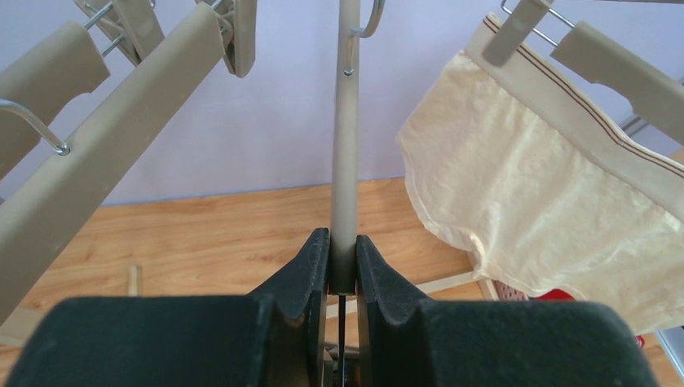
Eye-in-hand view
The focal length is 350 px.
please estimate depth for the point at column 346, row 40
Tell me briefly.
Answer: 0.132 m or so.
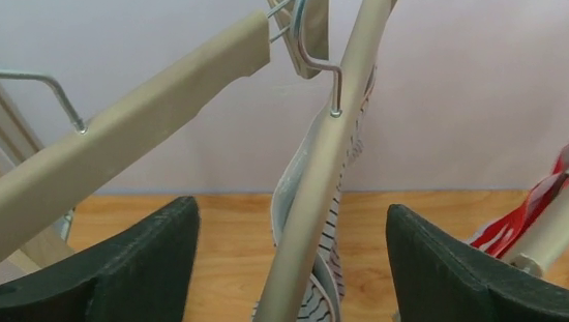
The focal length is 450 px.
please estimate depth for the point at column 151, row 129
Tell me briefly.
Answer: 0.177 m or so.
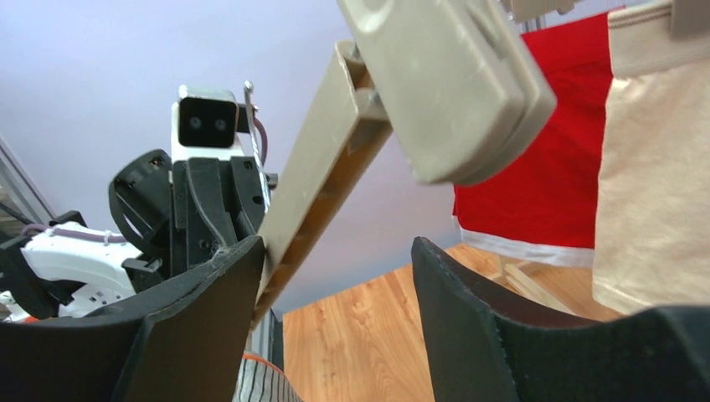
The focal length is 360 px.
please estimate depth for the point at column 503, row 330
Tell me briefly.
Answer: 0.062 m or so.
